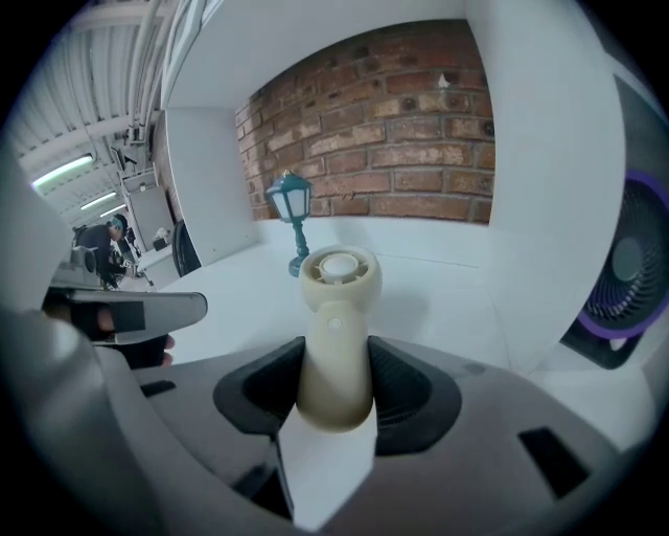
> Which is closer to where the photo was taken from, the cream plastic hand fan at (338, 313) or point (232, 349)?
the cream plastic hand fan at (338, 313)
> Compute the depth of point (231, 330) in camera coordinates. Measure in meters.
approximately 0.198 m
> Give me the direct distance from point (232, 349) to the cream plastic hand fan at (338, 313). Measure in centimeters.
approximately 17.0 cm
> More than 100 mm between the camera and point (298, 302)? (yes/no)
yes
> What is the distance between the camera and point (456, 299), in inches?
approximately 7.8 in
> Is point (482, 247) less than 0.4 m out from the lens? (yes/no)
yes
